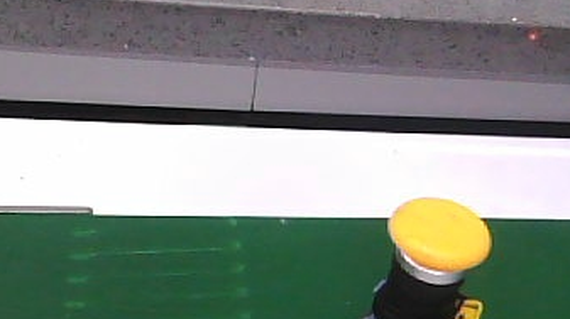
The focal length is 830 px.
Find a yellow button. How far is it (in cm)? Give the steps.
Pixel: (438, 233)
Endpoints: (389, 234), (489, 234)
Apparent size = 489 - 389 = 100 px
Actual size ≈ 3.7 cm
Distance = focal length * actual size / apparent size = 830 * 3.7 / 100 = 30.7 cm
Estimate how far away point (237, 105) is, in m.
0.597
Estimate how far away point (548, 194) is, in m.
0.574
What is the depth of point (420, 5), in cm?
56.1
